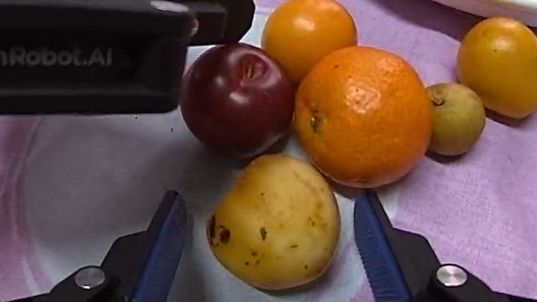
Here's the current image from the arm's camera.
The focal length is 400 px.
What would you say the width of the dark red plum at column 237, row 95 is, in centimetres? About 3.7 cm.
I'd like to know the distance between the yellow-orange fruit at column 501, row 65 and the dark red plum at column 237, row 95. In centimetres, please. About 9.8 cm.
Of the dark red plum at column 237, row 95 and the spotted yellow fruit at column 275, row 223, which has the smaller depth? The spotted yellow fruit.
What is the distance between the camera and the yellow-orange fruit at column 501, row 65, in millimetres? About 134 mm.
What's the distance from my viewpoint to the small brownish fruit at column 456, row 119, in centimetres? About 12.5 cm.
